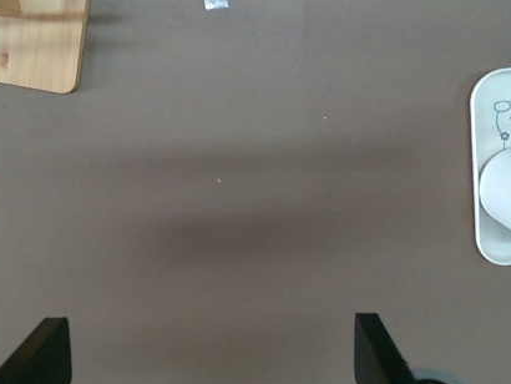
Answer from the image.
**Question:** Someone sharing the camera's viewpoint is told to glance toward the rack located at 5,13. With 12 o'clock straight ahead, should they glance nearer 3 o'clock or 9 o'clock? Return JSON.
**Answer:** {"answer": "9 o'clock"}

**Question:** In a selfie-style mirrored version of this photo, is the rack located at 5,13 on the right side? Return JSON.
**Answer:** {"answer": "yes"}

